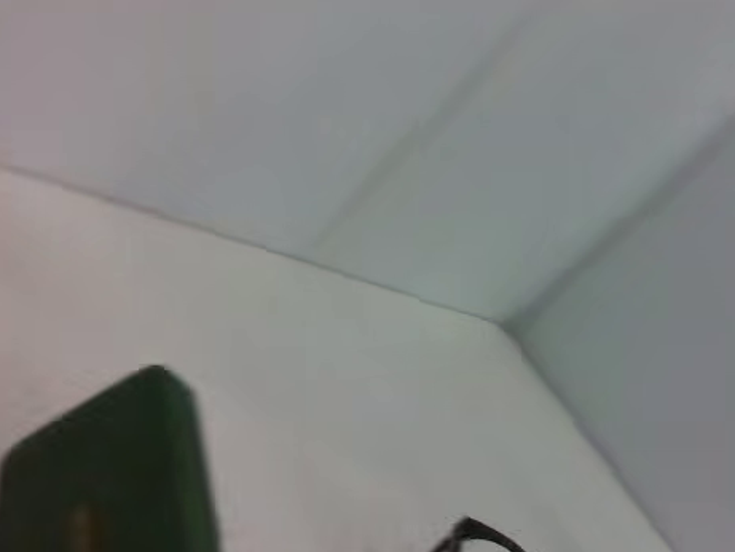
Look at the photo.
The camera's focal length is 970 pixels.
The z-distance from the camera to the spot at pixel (399, 126) is 62.0cm.
Looking through the camera, the spot at pixel (627, 541) is about 82.4cm away.
The segment joining the spot at pixel (208, 176) and the spot at pixel (439, 377) has a length of 27.3cm.
The straight-line distance between the spot at pixel (510, 361) and the spot at pixel (627, 541) is 20.4cm.
The photo places the spot at pixel (649, 235) at a depth of 96.3cm.
